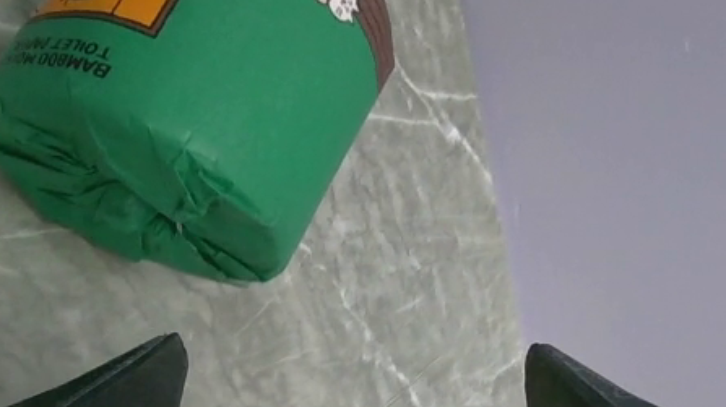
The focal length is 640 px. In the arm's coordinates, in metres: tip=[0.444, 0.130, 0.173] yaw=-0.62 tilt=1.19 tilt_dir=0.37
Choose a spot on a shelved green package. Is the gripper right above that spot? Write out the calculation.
Shelved green package: pixel (174, 109)
Where the gripper would land: (32, 323)
Gap right in the picture ≈ -0.010 m (measured in the arm's xy plane; from this camera angle, the point appears right of the landing spot)
Gap up in the picture ≈ 0.064 m
Picture right, in the arm's axes = (cos(yaw), sin(yaw)) = (cos(-0.62), sin(-0.62)) = (0.814, -0.581)
Picture up, in the arm's axes = (-sin(yaw), cos(yaw)) = (0.581, 0.814)
Move = gap right × picture right + gap up × picture up = -0.010 × (0.814, -0.581) + 0.064 × (0.581, 0.814) = (0.029, 0.058) m
Goal = tip + move = (0.444, 0.130) + (0.029, 0.058) = (0.473, 0.188) m
Distance to move = √(0.029² + 0.058²) = 0.065 m
Lined up (within 0.02 m)? 0.065 ≥ 0.02, so no
